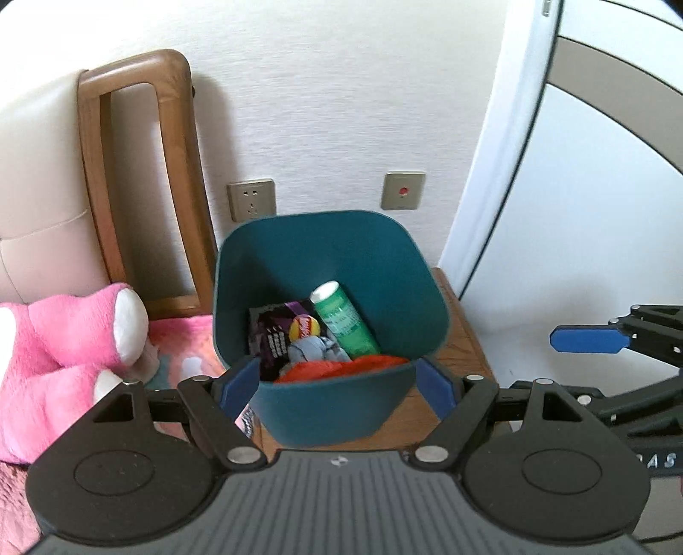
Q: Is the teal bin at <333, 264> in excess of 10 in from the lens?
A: yep
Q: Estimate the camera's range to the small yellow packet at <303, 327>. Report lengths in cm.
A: 48.9 cm
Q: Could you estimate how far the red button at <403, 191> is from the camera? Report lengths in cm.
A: 60.5 cm
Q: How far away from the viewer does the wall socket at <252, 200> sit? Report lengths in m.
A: 0.559 m
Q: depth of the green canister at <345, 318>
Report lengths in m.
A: 0.478 m
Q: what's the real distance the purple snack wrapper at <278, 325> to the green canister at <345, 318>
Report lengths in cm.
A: 10.5 cm
